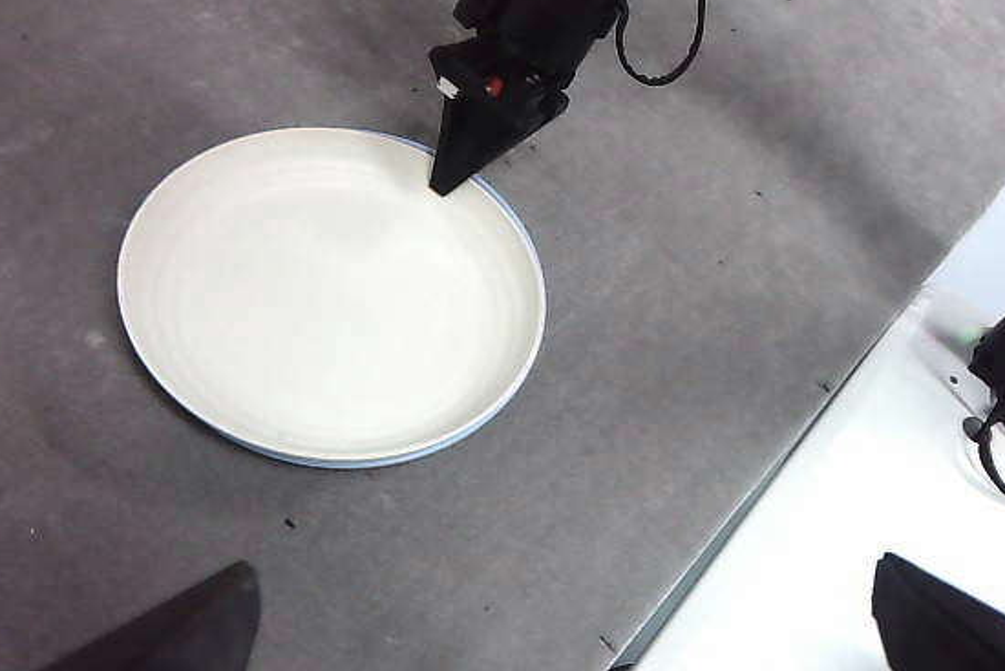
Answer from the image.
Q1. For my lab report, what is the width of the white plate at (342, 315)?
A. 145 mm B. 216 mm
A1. B.

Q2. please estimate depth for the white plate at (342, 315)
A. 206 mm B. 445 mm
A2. B.

